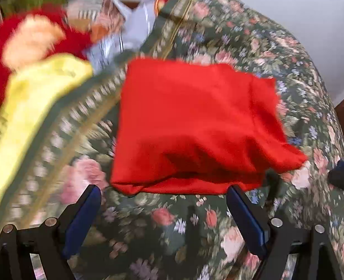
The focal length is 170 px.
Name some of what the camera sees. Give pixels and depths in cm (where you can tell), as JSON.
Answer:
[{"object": "red plush toy", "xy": [24, 45]}, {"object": "red garment", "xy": [196, 125], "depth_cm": 14.3}, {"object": "yellow cloth", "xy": [24, 123], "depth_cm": 14.8}, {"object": "floral bedspread", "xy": [157, 254], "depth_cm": 13.5}]

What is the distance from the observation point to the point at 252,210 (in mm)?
77

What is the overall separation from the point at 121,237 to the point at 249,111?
204mm

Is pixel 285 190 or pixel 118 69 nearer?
pixel 285 190

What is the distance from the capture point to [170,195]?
0.174m

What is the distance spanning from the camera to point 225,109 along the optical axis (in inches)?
7.58

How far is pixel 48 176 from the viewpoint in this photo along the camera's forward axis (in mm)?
125

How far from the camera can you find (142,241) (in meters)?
0.138

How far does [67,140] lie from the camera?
145 millimetres

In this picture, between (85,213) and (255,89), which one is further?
(255,89)

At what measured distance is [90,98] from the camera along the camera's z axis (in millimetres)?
188

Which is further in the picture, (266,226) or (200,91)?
(200,91)

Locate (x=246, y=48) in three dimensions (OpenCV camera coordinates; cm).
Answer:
(21.2, -25.5, 39.5)

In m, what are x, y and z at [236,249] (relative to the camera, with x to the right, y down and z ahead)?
(0.080, 0.131, 0.164)

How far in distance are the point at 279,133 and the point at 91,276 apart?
263 mm

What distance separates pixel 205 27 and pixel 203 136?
0.336 metres

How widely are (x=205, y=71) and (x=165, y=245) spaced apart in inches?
9.14

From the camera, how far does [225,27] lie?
0.352m
